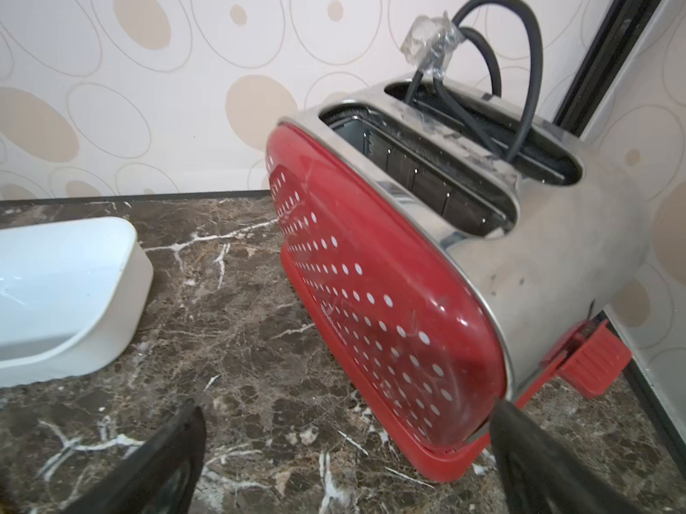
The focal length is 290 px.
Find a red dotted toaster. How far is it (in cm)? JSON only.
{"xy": [456, 259], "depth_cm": 12.6}
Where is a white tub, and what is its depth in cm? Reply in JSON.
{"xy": [42, 291], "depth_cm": 35.5}
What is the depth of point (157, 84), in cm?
38.6
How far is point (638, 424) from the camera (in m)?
0.25
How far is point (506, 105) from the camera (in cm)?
20.3
